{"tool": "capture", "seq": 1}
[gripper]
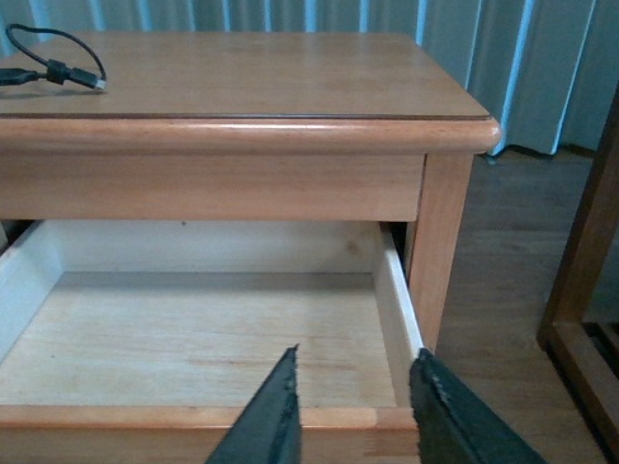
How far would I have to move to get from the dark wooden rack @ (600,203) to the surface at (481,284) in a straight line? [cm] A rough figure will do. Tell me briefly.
About 36 cm, straight-line.

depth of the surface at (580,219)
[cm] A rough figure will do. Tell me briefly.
Approximately 75 cm.

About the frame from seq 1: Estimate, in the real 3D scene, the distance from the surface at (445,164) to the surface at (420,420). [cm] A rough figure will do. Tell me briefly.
That's roughly 33 cm.

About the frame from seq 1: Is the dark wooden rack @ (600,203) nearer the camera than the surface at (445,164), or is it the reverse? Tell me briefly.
The nearer one is the surface at (445,164).

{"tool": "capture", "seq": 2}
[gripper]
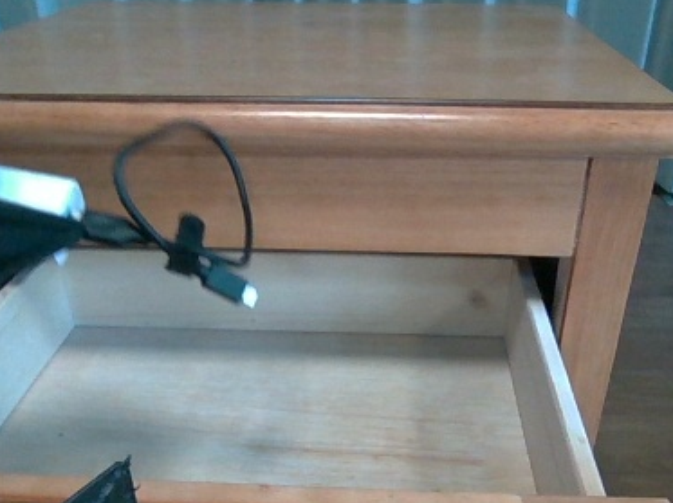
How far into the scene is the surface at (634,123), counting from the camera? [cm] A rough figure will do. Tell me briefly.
37 cm from the camera.

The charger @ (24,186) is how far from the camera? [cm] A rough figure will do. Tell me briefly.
Its depth is about 30 cm.

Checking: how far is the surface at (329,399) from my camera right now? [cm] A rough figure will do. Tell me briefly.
About 48 cm.

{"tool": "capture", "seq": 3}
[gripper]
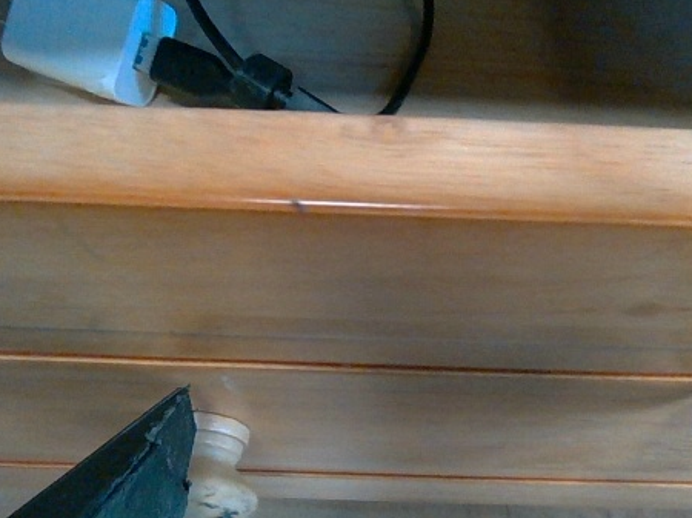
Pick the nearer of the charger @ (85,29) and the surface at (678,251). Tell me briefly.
The closer one is the surface at (678,251).

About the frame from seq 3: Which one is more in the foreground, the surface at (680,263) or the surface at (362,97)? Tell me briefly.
Going with the surface at (680,263).

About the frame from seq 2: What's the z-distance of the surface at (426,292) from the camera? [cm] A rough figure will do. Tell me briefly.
The depth is 52 cm.

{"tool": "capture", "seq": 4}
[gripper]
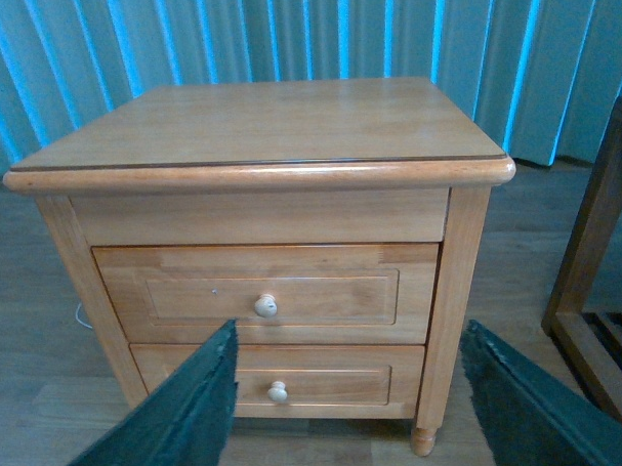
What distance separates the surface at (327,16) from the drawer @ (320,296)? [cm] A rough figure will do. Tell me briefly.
I'd say 116 cm.

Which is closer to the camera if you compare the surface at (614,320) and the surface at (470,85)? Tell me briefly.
The surface at (614,320), by the look of it.

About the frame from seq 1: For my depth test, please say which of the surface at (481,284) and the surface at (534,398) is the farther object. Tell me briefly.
the surface at (481,284)

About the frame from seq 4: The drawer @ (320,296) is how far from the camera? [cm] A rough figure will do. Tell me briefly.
Roughly 46 cm.

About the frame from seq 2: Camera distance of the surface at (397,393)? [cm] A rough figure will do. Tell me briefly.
The surface at (397,393) sits about 48 cm away.

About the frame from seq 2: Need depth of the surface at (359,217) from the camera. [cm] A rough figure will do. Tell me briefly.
Close to 42 cm.

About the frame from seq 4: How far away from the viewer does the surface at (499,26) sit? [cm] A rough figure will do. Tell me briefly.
The surface at (499,26) sits about 133 cm away.

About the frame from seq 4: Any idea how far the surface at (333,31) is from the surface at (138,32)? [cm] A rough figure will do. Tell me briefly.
I get 64 cm.

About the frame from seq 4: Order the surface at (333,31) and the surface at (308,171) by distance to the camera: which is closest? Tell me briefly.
The closer one is the surface at (308,171).

